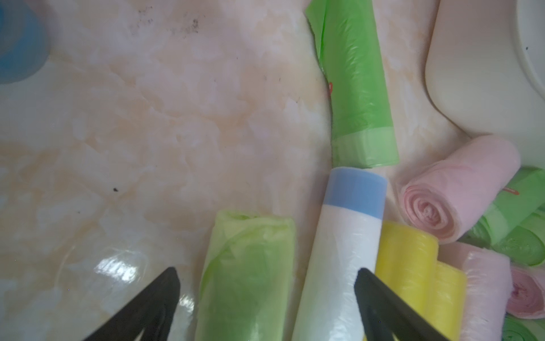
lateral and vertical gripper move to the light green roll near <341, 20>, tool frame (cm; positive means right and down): (5.9, -11.8)
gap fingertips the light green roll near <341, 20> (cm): 17.8
